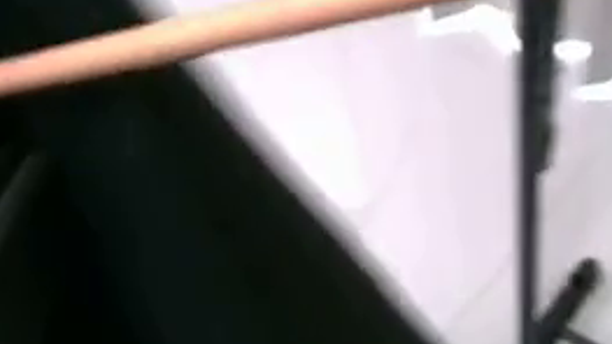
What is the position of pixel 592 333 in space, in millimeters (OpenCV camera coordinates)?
(436, 245, 1151)

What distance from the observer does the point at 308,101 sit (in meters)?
1.571

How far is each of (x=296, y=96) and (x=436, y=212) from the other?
0.418m

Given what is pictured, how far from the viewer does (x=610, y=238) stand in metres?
1.237

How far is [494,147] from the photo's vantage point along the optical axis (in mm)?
1394

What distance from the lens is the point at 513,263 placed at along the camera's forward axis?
124.5cm

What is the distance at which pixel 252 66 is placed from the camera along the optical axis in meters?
1.666

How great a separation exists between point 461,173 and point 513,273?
22.2 cm

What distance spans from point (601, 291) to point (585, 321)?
0.059 m

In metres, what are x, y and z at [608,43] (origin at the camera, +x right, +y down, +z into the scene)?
(0.560, -0.239, 1.370)

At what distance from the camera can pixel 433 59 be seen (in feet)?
5.103

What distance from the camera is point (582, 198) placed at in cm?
129.2

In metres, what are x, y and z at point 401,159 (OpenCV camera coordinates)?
(0.181, -0.026, 1.426)

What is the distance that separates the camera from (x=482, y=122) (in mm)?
1432

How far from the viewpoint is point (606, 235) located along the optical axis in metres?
1.242

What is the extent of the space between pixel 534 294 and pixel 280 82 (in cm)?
80.2
